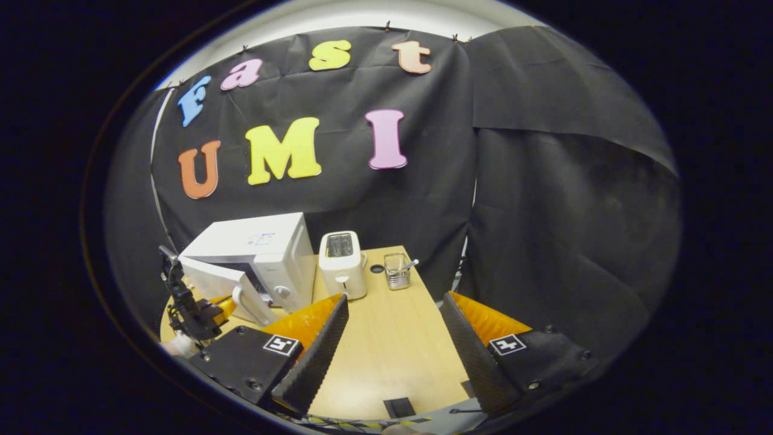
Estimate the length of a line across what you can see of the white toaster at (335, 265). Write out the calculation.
Actual size ≈ 12.9 cm
Edge pixels: (318, 266), (364, 265)
Size in pixels = sqrt((364 - 318)^2 + (266 - 265)^2) = 46 px
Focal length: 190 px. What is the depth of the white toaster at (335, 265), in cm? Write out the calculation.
Depth = focal length * actual size / size in pixels = 190 * 12.9 / 46 = 53.3 cm
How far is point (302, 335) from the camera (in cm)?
7.9
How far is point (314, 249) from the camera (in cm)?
89.4
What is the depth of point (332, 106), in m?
0.678
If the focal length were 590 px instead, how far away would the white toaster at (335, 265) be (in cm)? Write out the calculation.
Depth = focal length * actual size / size in pixels = 590 * 12.9 / 46 = 165.5 cm
